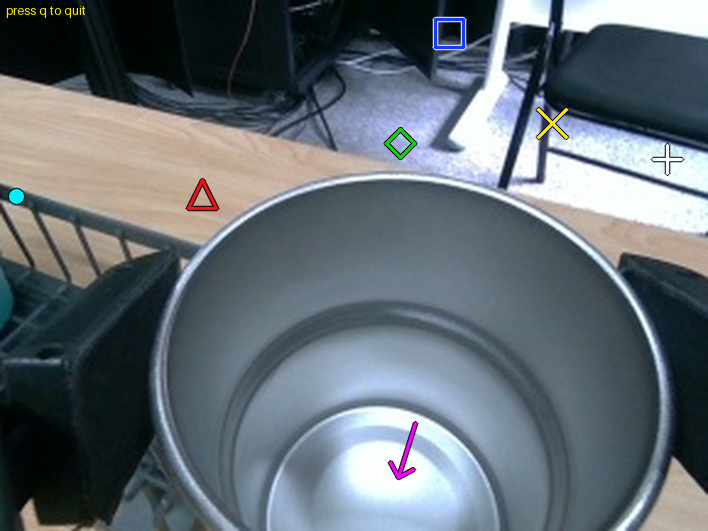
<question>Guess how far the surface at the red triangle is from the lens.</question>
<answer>0.42 m</answer>
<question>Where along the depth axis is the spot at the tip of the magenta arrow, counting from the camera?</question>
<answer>0.12 m</answer>
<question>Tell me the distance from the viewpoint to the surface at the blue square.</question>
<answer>2.10 m</answer>
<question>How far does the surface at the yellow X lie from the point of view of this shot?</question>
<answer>1.67 m</answer>
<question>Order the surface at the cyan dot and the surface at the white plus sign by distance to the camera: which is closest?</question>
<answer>The surface at the cyan dot</answer>
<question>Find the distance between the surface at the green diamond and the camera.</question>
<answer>1.63 m</answer>
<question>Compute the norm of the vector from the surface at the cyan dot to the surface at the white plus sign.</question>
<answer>1.67 m</answer>
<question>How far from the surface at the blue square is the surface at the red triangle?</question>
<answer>1.96 m</answer>
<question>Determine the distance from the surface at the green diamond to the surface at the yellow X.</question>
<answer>0.49 m</answer>
